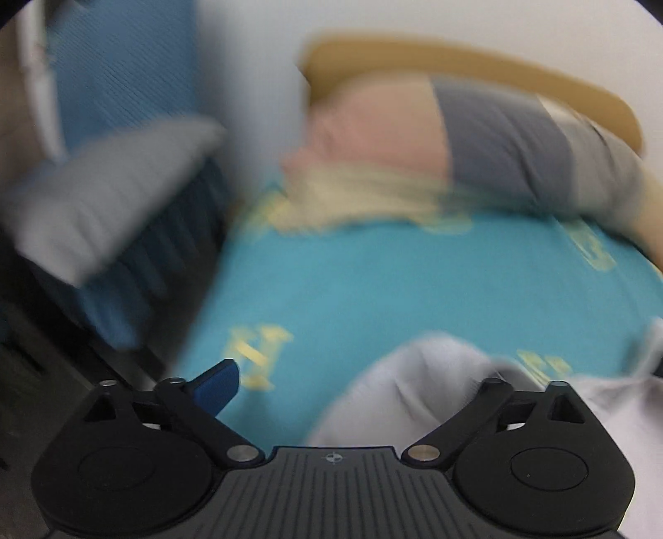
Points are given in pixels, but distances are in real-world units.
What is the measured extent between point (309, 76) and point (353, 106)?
313 mm

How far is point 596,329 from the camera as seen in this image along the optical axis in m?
0.149

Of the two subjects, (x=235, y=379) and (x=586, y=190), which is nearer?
(x=235, y=379)

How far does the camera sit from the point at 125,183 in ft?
1.093

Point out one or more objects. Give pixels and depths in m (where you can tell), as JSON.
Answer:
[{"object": "white garment", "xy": [419, 381]}, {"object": "grey cloth", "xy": [108, 199], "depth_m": 0.311}, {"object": "teal bedsheet", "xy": [394, 285], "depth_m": 0.178}]

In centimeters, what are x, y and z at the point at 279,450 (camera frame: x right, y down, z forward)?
(-1.2, 3.6, 6.2)

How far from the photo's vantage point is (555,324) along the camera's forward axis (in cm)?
15.5

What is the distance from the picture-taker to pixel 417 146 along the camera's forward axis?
216 mm

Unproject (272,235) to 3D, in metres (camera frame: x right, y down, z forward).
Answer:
(-0.045, -0.039, 0.218)

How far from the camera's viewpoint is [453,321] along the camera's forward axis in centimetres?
16.0

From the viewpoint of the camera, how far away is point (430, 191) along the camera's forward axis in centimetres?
22.8

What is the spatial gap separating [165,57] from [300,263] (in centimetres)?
53.7

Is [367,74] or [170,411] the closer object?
[170,411]

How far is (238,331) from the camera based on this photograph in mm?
162

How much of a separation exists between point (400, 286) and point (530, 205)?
17.5cm

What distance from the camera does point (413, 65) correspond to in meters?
0.382

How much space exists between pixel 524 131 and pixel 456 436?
10.43 inches

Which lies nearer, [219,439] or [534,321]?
[219,439]
